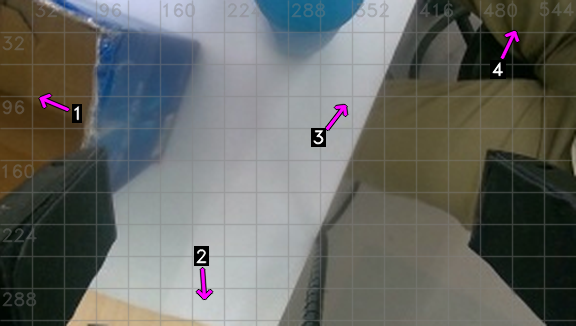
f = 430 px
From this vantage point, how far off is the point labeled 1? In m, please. 0.323 m from the camera.
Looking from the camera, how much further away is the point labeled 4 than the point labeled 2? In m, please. Roughly 0.129 m.
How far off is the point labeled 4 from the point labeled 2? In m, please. About 0.446 m.
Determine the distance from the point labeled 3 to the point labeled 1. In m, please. I get 0.242 m.
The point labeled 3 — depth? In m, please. Around 0.334 m.
